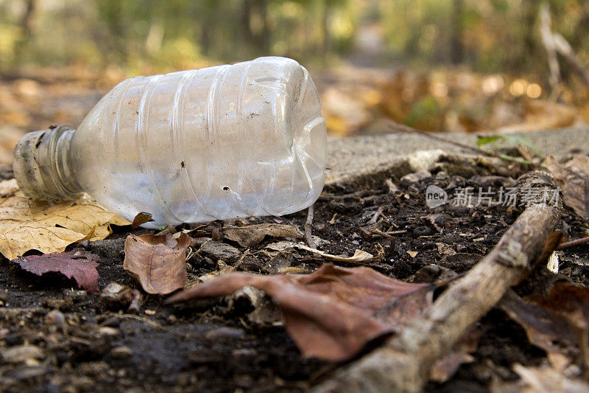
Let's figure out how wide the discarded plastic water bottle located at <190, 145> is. Width-wise, the discarded plastic water bottle located at <190, 145> comes in at 0.068 m.
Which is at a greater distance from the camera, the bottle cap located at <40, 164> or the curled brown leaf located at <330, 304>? Of the pair the bottle cap located at <40, 164> and the curled brown leaf located at <330, 304>, the one farther out is the bottle cap.
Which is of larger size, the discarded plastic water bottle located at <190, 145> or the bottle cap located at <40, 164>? Out of the discarded plastic water bottle located at <190, 145> and the bottle cap located at <40, 164>, the one that is bigger in person is the discarded plastic water bottle.
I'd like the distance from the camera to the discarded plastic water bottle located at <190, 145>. The discarded plastic water bottle located at <190, 145> sits 0.356 m from the camera.
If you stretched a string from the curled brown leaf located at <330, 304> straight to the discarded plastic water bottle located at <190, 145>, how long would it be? In the real scene, the curled brown leaf located at <330, 304> and the discarded plastic water bottle located at <190, 145> are separated by 0.138 m, point to point.
